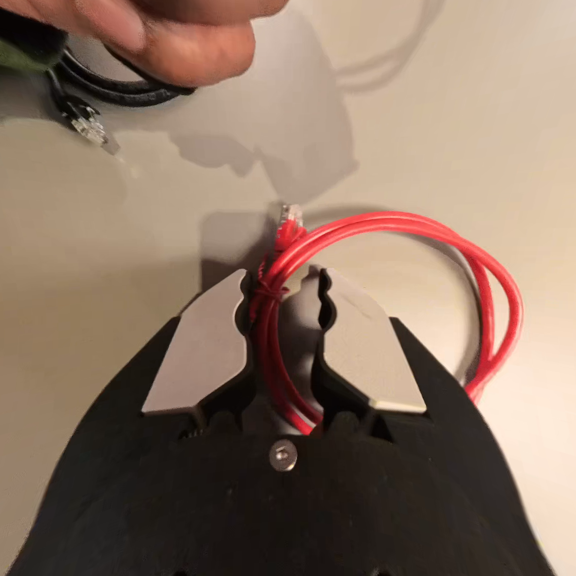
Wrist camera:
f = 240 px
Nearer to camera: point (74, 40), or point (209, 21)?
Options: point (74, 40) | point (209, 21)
point (209, 21)
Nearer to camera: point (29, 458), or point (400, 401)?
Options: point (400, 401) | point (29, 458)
point (400, 401)
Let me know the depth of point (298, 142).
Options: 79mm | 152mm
152mm
